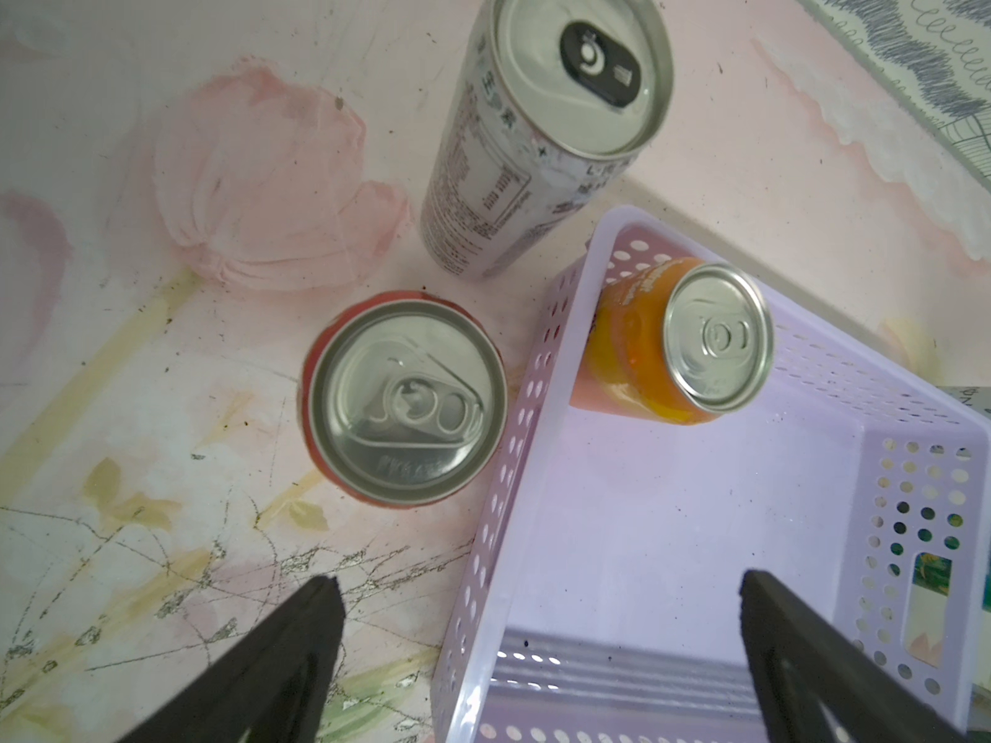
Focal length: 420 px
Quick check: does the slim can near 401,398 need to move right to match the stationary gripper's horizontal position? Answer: Yes
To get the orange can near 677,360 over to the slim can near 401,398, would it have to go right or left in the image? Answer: left
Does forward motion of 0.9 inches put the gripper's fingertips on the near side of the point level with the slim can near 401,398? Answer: Yes
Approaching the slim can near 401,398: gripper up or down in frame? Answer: up
